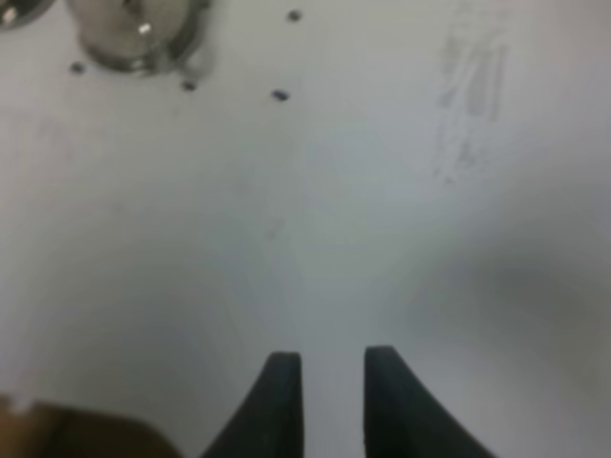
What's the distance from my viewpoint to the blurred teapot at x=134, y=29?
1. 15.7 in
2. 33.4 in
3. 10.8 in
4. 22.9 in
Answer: 1. 15.7 in
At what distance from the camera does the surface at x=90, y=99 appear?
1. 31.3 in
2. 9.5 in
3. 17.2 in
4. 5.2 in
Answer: 3. 17.2 in
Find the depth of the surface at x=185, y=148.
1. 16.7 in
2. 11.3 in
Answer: 1. 16.7 in
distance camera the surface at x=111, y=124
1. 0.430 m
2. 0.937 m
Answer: 1. 0.430 m
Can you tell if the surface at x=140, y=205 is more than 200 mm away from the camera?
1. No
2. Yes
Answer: 2. Yes
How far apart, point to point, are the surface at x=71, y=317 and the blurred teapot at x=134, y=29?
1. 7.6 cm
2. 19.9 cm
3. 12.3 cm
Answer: 2. 19.9 cm
